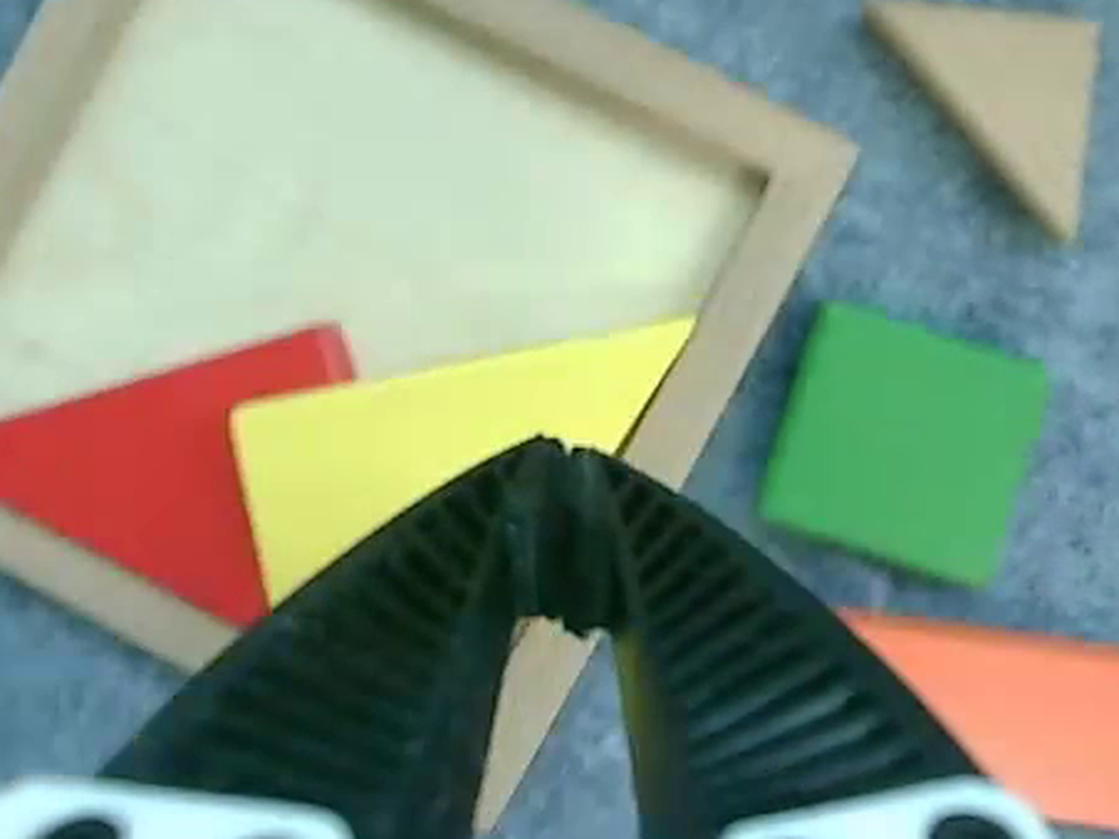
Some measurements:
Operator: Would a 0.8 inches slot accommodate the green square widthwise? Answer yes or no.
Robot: no
